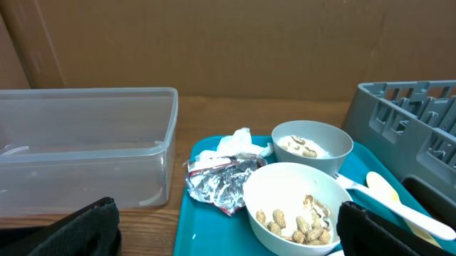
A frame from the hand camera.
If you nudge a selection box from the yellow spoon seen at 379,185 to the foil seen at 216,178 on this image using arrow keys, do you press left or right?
left
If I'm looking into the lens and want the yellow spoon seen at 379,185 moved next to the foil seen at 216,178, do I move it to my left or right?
right
